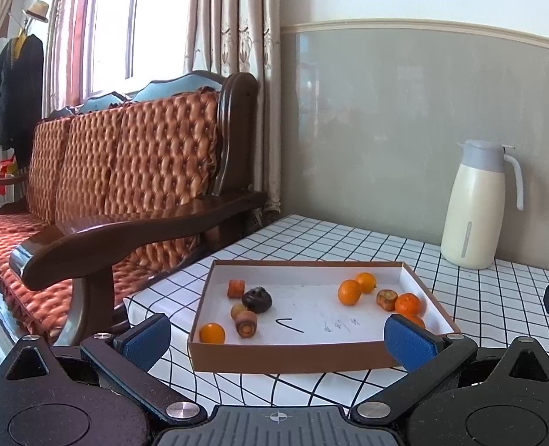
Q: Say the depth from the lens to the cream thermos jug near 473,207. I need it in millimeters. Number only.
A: 580
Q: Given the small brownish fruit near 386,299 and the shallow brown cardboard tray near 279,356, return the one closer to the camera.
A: shallow brown cardboard tray
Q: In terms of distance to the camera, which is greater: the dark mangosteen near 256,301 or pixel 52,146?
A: pixel 52,146
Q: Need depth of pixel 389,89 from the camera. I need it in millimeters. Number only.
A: 745
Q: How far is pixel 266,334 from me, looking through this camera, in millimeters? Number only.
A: 418
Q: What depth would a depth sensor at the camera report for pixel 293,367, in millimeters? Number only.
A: 346
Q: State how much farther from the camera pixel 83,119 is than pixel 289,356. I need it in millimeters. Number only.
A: 871
